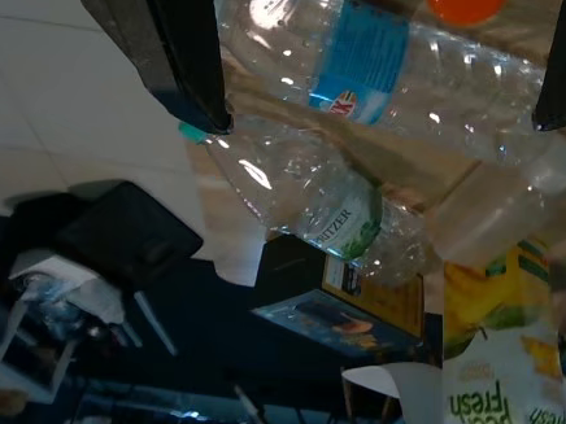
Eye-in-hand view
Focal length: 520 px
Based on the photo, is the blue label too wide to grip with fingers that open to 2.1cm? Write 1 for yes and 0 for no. 1
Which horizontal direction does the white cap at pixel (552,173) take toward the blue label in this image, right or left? Left
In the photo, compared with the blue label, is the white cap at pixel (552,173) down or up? Down
